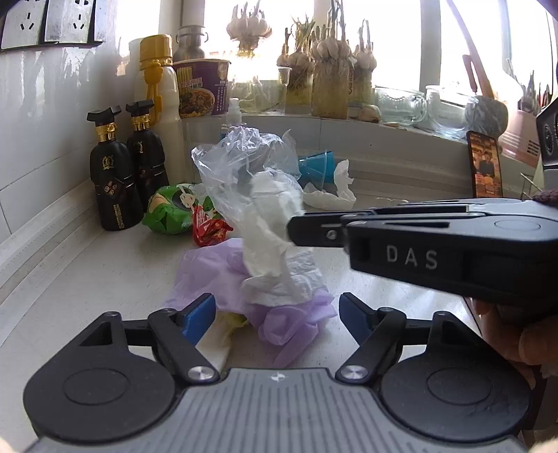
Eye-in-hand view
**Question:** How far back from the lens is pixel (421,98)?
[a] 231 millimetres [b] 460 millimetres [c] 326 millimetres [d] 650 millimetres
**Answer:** [c]

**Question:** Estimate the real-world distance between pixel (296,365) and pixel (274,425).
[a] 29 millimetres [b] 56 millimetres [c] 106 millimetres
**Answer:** [c]

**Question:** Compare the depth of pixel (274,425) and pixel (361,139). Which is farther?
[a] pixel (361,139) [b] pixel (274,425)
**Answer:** [a]

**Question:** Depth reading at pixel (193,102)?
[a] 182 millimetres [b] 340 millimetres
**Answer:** [b]

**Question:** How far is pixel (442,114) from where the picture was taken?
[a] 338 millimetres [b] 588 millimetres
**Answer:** [a]

